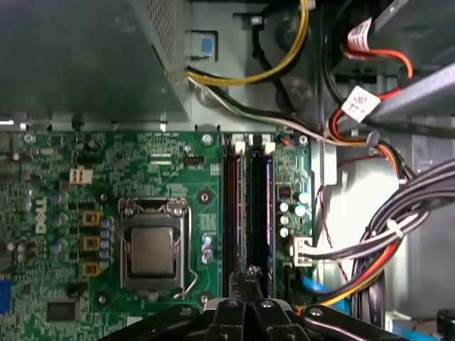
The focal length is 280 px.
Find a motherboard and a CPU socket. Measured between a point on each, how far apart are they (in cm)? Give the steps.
Motherboard: at (125, 226), depth ≈ 20.3 cm
CPU socket: at (153, 222), depth ≈ 20.4 cm
Difference across the image ≈ 2.1 cm
Depth difference = 20.4 - 20.3 = 0.1 cm
Distance = sqrt(difference across the image^2 + depth difference^2) = sqrt(2.1^2 + 0.1^2) = 2.1 cm
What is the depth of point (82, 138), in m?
0.21
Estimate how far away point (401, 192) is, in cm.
16.4
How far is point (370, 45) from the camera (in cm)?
17.1
